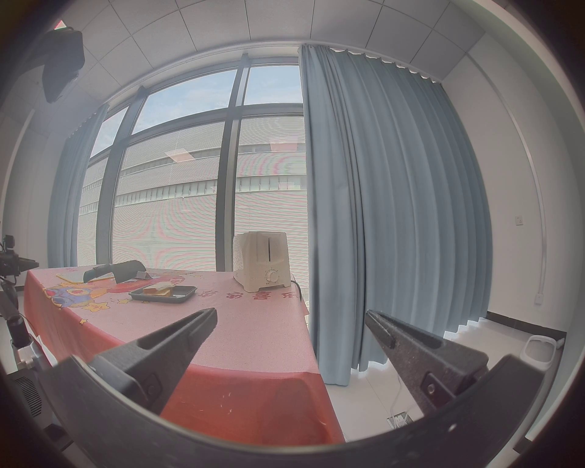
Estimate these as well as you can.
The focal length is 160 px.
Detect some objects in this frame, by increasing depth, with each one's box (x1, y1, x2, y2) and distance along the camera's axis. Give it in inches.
- black tray: [129, 285, 197, 303], 13.5 in
- white toaster: [233, 231, 291, 292], 16.5 in

